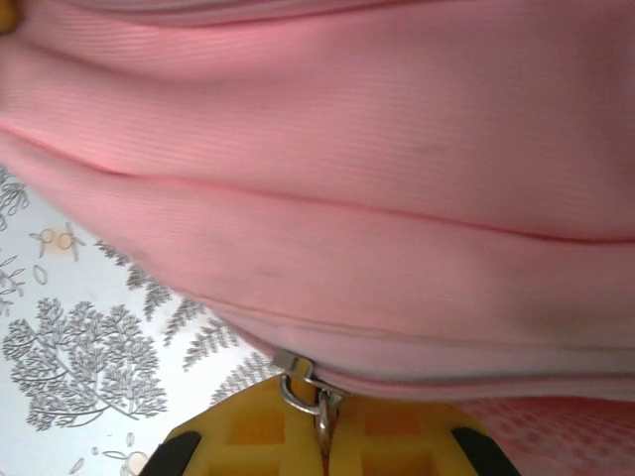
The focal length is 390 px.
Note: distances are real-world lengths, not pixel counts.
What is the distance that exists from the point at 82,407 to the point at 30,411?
2.3 cm

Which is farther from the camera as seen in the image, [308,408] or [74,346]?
[74,346]

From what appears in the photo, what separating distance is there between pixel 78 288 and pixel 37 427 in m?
0.057

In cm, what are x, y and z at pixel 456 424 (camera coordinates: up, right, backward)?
(-3.1, 2.2, -6.3)

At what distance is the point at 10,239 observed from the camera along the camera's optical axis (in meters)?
0.168

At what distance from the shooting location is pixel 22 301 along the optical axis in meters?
0.163

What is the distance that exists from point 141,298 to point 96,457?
6.3 centimetres

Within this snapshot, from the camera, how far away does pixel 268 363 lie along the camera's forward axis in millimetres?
148

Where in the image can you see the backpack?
[347, 149]

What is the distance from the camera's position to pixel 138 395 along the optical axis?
152 mm

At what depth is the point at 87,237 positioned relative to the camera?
0.164m

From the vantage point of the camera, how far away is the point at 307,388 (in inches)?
3.09

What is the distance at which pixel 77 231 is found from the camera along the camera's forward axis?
6.49 inches

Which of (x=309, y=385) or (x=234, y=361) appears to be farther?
(x=234, y=361)

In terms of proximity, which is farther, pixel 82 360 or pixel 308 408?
pixel 82 360

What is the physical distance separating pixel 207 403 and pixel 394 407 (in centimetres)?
10.2

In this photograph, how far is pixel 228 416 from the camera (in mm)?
67

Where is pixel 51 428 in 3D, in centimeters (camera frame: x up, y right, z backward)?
(-7.7, -10.8, -15.4)
